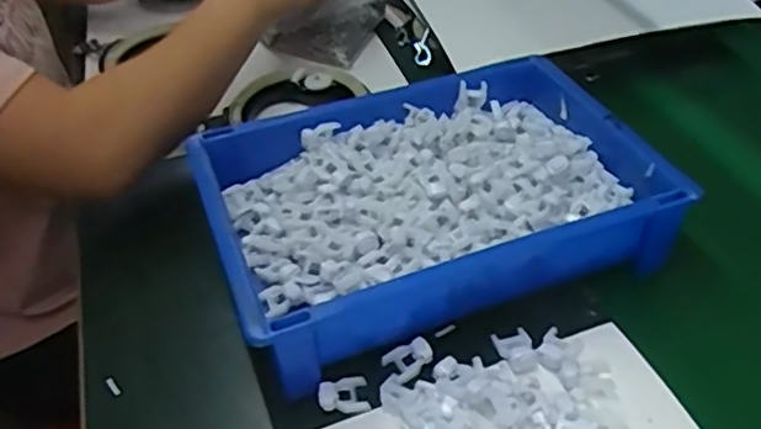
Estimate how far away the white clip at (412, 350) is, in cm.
43.4
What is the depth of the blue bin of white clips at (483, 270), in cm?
50.2
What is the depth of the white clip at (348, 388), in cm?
42.1
